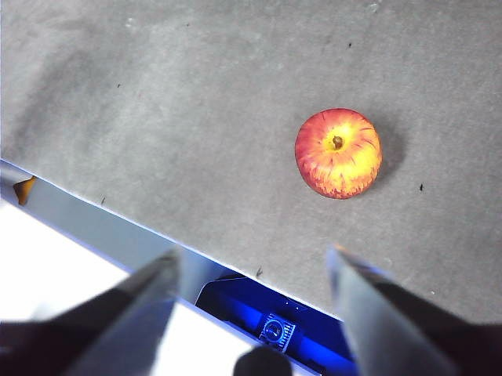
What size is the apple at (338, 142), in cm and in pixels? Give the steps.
Physical size ≈ 7.3 cm
Edges: (338, 108), (338, 198)
Apparent size = 198 - 108 = 90 px
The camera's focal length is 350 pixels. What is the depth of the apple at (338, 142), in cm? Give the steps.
Distance = focal length · physical size / apparent size = 350 · 7.3 / 90 = 28.4 cm
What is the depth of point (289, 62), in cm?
39.0
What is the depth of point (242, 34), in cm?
42.4
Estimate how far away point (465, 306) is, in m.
0.27
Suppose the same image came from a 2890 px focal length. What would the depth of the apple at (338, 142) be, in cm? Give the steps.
Distance = focal length · physical size / apparent size = 2890 · 7.3 / 90 = 234.4 cm
